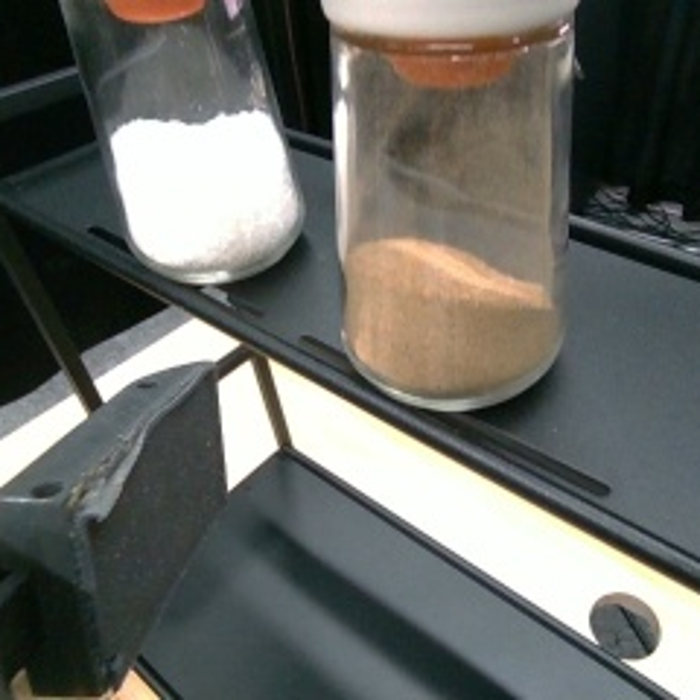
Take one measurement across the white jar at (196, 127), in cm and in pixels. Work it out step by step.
Actual span ≈ 5.8 cm
Edge pixels: (103, 153), (275, 106)
Span in the image = √((275 - 103)² + (153 - 106)²) = 178 px
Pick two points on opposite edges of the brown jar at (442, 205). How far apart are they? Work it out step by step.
Actual span ≈ 5.9 cm
Edge pixels: (336, 205), (567, 205)
Span in the image = 567 - 336 = 231 px
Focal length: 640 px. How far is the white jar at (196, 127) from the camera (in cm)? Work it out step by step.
Distance from the camera = focal length · actual span / span in the image = 640 · 5.8 / 178 = 20.9 cm
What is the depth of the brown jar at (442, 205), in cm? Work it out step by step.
Distance from the camera = focal length · actual span / span in the image = 640 · 5.9 / 231 = 16.3 cm
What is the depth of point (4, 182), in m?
0.296
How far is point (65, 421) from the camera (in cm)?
57.9
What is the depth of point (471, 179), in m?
0.144
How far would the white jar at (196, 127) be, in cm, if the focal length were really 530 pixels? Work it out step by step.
Distance from the camera = focal length · actual span / span in the image = 530 · 5.8 / 178 = 17.3 cm
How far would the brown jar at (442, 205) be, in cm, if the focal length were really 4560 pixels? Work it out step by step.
Distance from the camera = focal length · actual span / span in the image = 4560 · 5.9 / 231 = 116.5 cm
